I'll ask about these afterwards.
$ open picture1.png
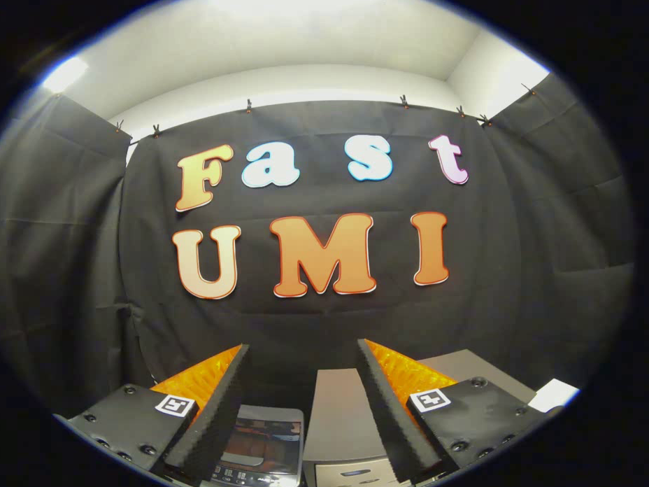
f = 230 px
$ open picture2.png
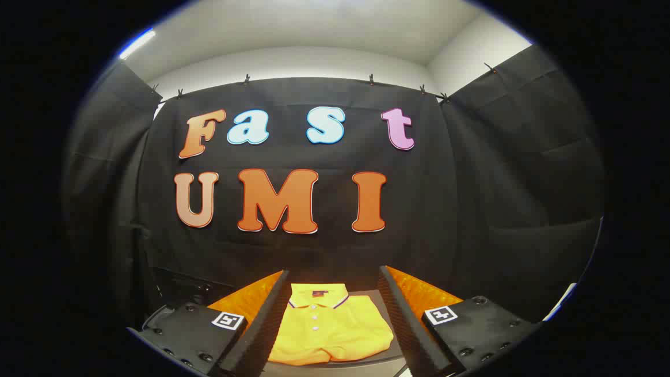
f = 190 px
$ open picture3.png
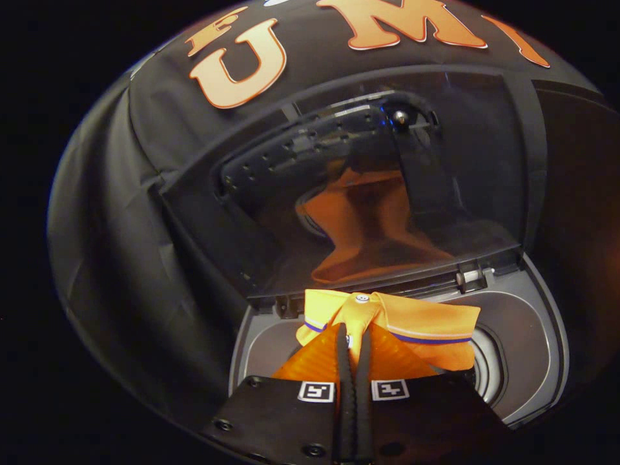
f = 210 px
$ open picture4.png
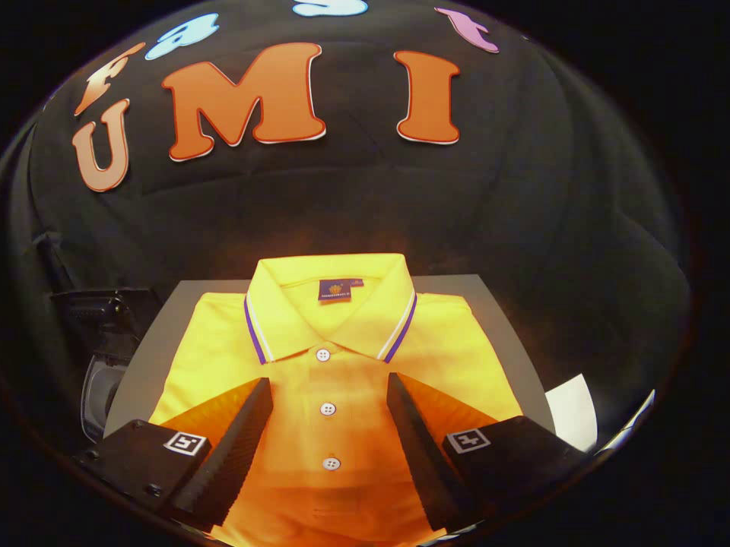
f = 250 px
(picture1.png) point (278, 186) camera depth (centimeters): 83.6
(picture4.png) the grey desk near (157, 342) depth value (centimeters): 18.3
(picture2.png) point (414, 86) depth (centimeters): 116.7
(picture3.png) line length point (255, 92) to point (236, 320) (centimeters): 90.9
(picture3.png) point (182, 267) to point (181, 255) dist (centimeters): 4.4
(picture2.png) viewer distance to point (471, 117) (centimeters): 78.9
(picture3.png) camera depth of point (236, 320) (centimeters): 75.9
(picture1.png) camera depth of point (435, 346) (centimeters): 77.2
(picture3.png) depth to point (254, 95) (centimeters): 42.3
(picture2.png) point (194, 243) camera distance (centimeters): 74.3
